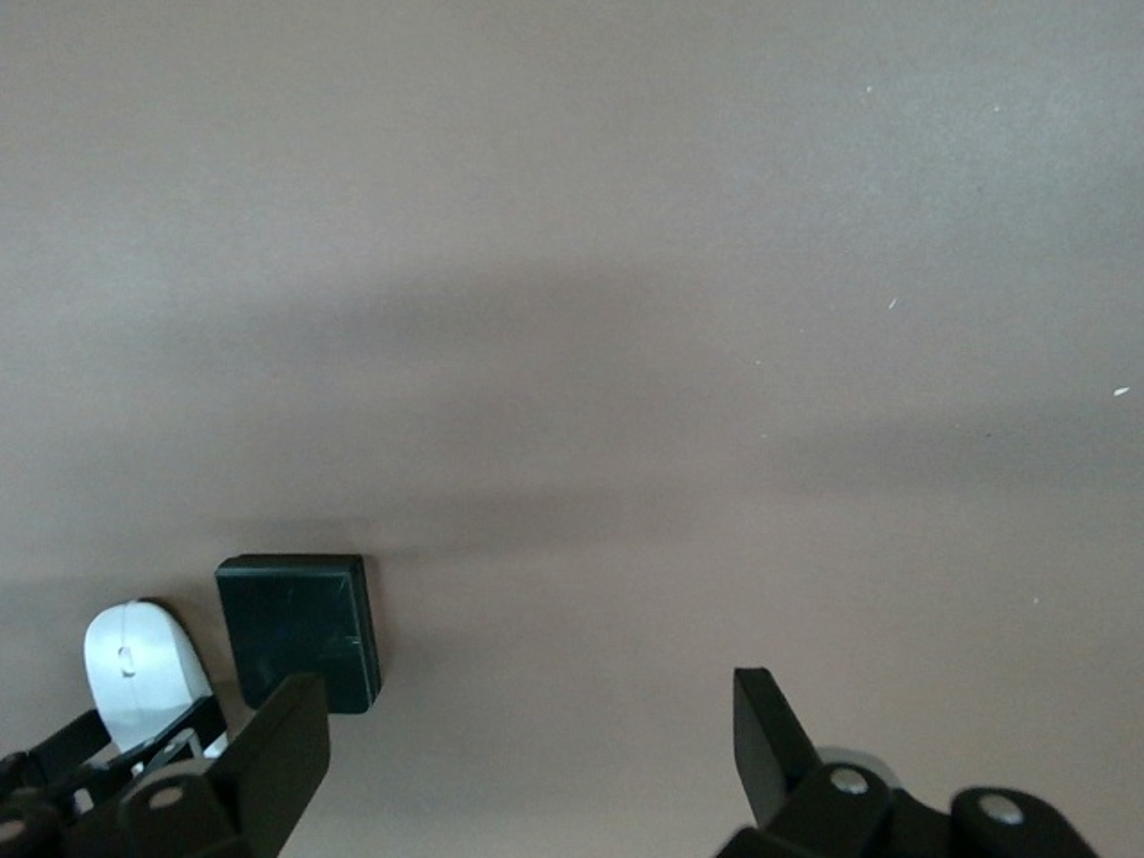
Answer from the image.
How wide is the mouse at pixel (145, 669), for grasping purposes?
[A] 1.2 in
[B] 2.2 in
B
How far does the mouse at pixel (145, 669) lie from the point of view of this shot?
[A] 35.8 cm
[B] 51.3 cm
A
